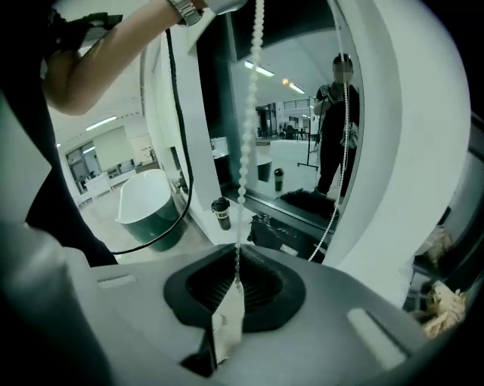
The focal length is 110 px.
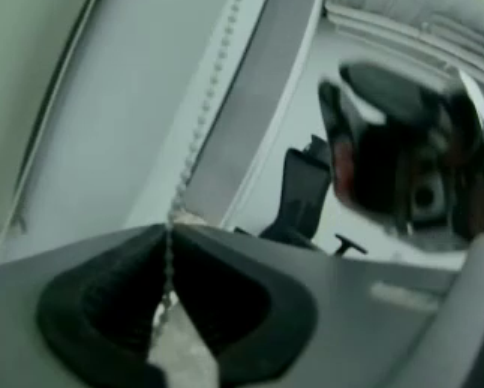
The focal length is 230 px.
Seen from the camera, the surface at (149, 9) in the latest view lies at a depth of 14.9 centimeters.
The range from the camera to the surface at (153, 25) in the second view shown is 15.1 centimeters.
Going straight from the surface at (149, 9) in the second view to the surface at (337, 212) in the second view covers 235.4 centimeters.
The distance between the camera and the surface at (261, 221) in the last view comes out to 241.5 centimeters.
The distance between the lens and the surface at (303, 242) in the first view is 38.0 centimeters.
